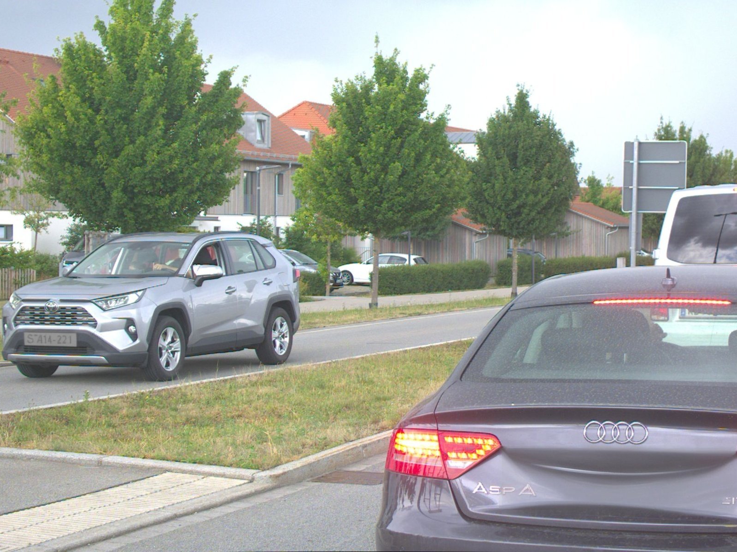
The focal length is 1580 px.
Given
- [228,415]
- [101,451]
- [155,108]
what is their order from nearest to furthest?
[101,451], [228,415], [155,108]

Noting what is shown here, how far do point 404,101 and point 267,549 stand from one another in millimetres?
33722

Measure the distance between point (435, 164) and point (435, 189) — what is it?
2.14 ft

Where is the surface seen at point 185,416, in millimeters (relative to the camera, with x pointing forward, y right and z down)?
(12840, -1487, 1135)

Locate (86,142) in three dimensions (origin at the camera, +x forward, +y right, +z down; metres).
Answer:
(30.02, -5.38, -2.52)

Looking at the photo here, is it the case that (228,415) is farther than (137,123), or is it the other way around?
(137,123)

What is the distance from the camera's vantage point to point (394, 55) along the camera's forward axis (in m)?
42.4

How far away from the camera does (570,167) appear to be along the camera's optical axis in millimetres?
52430

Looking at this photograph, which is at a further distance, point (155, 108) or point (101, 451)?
point (155, 108)

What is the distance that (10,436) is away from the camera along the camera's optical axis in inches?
444

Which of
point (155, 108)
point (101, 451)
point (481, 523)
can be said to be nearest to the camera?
point (481, 523)

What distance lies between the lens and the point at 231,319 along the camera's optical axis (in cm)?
1819

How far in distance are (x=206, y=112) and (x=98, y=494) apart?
21247 mm

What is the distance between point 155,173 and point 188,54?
2781 millimetres

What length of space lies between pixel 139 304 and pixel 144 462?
21.5 feet

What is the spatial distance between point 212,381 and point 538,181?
117 ft

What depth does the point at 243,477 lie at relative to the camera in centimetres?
988

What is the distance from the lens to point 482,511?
4718 millimetres

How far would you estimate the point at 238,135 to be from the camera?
31.3 metres

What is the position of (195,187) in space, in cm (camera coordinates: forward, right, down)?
(3033, -332, -169)

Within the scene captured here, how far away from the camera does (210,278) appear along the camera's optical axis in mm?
18463

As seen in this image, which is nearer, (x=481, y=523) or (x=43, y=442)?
(x=481, y=523)

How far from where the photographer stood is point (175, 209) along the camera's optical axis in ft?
100
